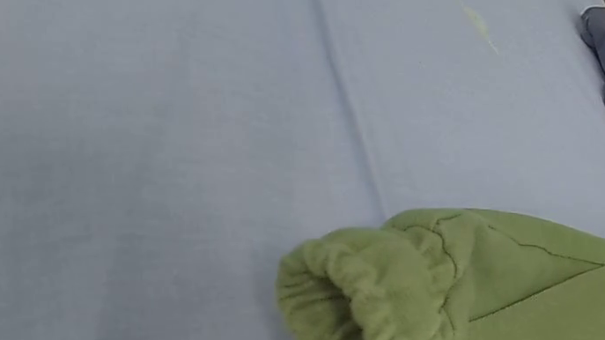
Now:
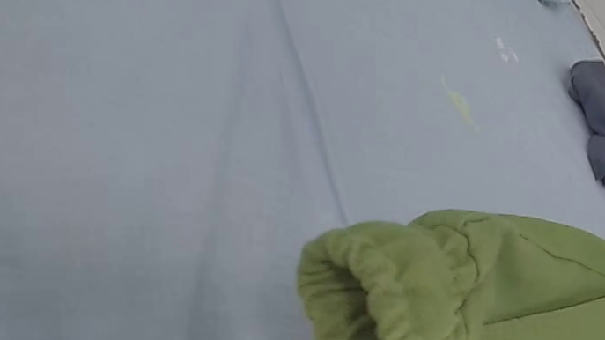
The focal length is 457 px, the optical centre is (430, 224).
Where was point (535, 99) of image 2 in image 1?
[552, 37]
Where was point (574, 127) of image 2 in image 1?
[590, 71]
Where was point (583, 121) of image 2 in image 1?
[598, 67]
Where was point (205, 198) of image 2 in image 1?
[168, 75]
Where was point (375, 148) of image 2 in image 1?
[387, 50]
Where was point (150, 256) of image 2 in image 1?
[83, 141]
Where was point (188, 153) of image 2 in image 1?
[150, 21]
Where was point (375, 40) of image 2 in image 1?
out of view
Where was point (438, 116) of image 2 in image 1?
[456, 31]
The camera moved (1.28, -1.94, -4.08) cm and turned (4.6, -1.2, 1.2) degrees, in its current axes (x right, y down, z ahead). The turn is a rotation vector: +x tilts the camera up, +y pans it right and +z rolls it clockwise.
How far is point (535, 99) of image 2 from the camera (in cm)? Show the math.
Same point in image 1: (552, 37)
Lens distortion: too large to triangulate
Estimated depth ≈ 48.1 cm
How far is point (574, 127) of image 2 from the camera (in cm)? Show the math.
Same point in image 1: (590, 71)
Lens distortion: too large to triangulate
Estimated depth ≈ 54.1 cm
